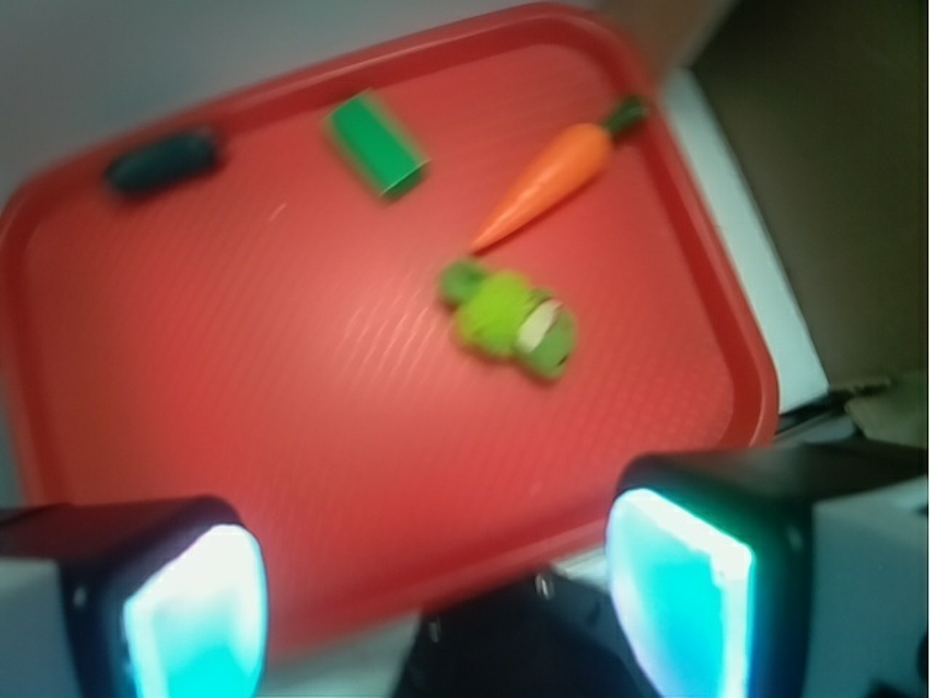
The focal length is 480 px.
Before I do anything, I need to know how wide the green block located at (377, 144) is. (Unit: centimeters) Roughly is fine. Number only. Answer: 3
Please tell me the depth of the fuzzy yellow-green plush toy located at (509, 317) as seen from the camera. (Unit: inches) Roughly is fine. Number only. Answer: 10
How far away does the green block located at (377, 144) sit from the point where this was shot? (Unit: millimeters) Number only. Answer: 273
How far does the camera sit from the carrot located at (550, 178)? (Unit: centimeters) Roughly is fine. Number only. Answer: 26
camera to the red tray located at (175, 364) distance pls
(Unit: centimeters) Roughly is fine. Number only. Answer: 27
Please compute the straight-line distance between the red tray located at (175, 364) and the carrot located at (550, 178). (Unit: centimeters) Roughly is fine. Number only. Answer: 24
